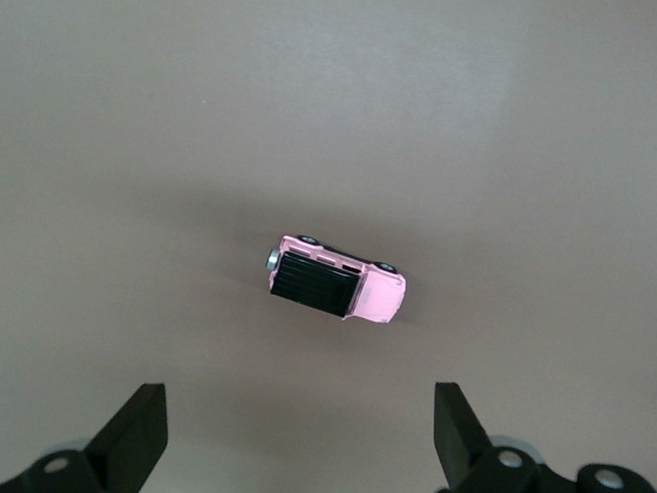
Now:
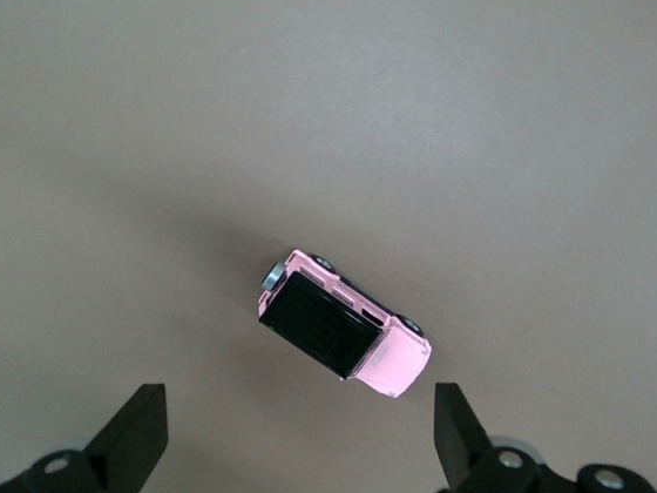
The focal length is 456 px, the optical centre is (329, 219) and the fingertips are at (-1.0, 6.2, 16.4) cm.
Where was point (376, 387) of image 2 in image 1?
[370, 318]
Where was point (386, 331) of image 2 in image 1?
[364, 276]
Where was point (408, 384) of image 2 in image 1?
[395, 310]
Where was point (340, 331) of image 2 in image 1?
[330, 285]
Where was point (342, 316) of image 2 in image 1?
[328, 274]
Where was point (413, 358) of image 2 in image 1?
[392, 291]
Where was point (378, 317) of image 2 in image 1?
[356, 267]
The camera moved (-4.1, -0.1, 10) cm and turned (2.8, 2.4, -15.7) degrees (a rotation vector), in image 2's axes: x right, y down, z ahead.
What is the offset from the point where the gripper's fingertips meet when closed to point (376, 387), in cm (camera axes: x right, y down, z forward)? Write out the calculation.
Match in image 1: (370, 318)
Lens distortion: small
Without the rotation = (370, 318) rotated by (-2.8, -2.4, 15.7) degrees = (320, 346)
Disparity in x = 320 − 376 = -56 px
Pixels from centre = 320 − 329 = -9 px
Depth = (focal length × move right − pixels from centre × move ahead) ÷ disparity = (456 × (-4.1) − (-9) × 10) ÷ (-56) = (-1869.6 − (-90)) ÷ (-56) = -1779.6 ÷ (-56) = 31.8 cm
Right of the camera = (x − centre x) × depth ÷ focal length = (376 − 329) × 31.8 ÷ 456 = 3.3 cm
Down from the camera = (y − centre y) × depth ÷ focal length = (387 − 219) × 31.8 ÷ 456 = 11.7 cm
Offset = (right, down, depth) − fingertips = (3.3, 11.7, 31.8) − (-1.0, 6.2, 16.4) = (4.3, 5.5, 15.4) cm
Between the fingers? no
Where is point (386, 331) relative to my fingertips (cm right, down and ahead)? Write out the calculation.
Match in image 1: (364, 276)
Lens distortion: small
Without the rotation = (364, 276) rotated by (-2.8, -2.4, 15.7) degrees = (325, 303)
Disparity in x = 325 − 386 = -61 px
Pixels from centre = 325 − 329 = -4 px
Depth = (focal length × move right − pixels from centre × move ahead) ÷ disparity = (456 × (-4.1) − (-4) × 10) ÷ (-61) = (-1869.6 − (-40)) ÷ (-61) = -1829.6 ÷ (-61) = 30.0 cm
Right of the camera = (x − centre x) × depth ÷ focal length = (386 − 329) × 30.0 ÷ 456 = 3.8 cm
Down from the camera = (y − centre y) × depth ÷ focal length = (331 − 219) × 30.0 ÷ 456 = 7.4 cm
Offset = (right, down, depth) − fingertips = (3.8, 7.4, 30.0) − (-1.0, 6.2, 16.4) = (4.8, 1.2, 13.6) cm
Between the fingers? no
